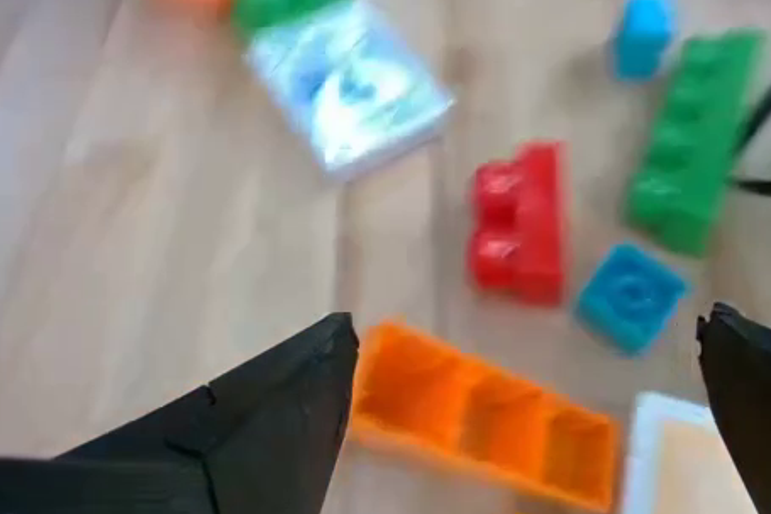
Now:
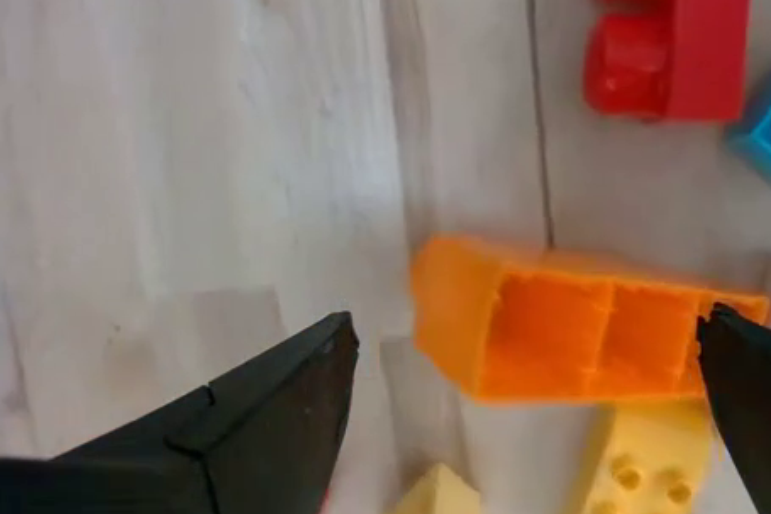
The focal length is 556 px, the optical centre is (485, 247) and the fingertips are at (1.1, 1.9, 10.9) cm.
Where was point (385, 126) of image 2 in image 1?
[326, 303]
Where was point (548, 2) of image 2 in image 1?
[447, 228]
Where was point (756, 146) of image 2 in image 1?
[589, 302]
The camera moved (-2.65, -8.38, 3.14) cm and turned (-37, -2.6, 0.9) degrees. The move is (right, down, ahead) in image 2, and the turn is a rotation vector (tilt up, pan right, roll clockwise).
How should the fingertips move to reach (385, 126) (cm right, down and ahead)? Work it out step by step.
In image 1: (326, 303)
Lens distortion: small
Without the rotation = (326, 303) rotated by (37, 2.6, -0.9) degrees = (328, -86)
Parallax in y = -86 - 126 = -212 px
Pixels from centre = -86 - 247 = -333 px
Depth = (focal length * move down - pixels from centre * move ahead) / parallax = (556 * (-8.38) - (-333) * 3.14) / (-212) = (-4659.28 - (-1045.62)) / (-212) = -3613.66 / (-212) = 17.0 cm
Right of the camera = (x - centre x) * depth / focal length = (385 - 485) * 17.0 / 556 = -3.1 cm
Down from the camera = (y - centre y) * depth / focal length = (126 - 247) * 17.0 / 556 = -3.7 cm
Offset = (right, down, depth) - fingertips = (-3.1, -3.7, 17.0) - (1.1, 1.9, 10.9) = (-4.2, -5.6, 6.1) cm
Would the fingertips close on that exact spot? no
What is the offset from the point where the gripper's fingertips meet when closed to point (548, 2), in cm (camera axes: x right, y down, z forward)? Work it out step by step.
In image 1: (447, 228)
Lens distortion: small
Without the rotation = (447, 228) rotated by (37, 2.6, -0.9) degrees = (462, -201)
Parallax in y = -201 - 2 = -203 px
Pixels from centre = -201 - 247 = -448 px
Depth = (focal length * move down - pixels from centre * move ahead) / parallax = (556 * (-8.38) - (-448) * 3.14) / (-203) = (-4659.28 - (-1406.72)) / (-203) = -3252.56 / (-203) = 16.0 cm
Right of the camera = (x - centre x) * depth / focal length = (548 - 485) * 16.0 / 556 = 1.8 cm
Down from the camera = (y - centre y) * depth / focal length = (2 - 247) * 16.0 / 556 = -7.1 cm
Offset = (right, down, depth) - fingertips = (1.8, -7.1, 16.0) - (1.1, 1.9, 10.9) = (0.7, -9.0, 5.1) cm
Would the fingertips close on that exact spot? no
